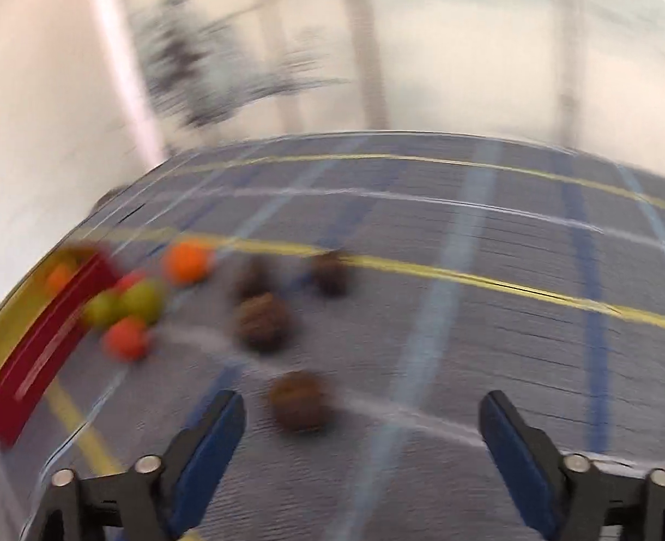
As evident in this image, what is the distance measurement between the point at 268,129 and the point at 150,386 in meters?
1.282

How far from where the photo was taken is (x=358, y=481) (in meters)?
0.128

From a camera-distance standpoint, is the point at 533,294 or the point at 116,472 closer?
the point at 116,472

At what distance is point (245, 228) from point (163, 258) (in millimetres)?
98

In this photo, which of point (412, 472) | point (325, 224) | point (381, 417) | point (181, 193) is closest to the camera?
point (412, 472)

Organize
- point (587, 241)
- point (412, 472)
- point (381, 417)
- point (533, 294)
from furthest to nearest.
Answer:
point (587, 241)
point (533, 294)
point (381, 417)
point (412, 472)

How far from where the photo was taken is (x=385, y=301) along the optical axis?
216 millimetres

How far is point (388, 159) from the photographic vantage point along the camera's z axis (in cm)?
41.6

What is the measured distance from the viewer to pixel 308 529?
4.46 inches

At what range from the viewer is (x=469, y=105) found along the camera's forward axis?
0.701 m

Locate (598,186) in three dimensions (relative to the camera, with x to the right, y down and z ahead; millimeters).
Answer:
(306, -108, 293)

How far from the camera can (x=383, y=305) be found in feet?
0.698

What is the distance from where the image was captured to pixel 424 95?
2.433 ft

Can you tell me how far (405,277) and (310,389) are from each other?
0.111 m

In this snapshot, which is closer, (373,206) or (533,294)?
(533,294)

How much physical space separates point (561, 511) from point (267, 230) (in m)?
0.311

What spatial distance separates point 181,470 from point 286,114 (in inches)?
51.94

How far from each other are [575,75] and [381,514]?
841mm

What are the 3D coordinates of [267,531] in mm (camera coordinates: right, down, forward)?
(-32, 114, 115)

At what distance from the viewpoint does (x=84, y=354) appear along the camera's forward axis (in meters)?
0.237

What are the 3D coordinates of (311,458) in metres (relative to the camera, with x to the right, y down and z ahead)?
(-0.011, 0.088, 0.142)

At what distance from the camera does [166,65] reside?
1.278 meters

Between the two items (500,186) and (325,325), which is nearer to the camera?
(325,325)
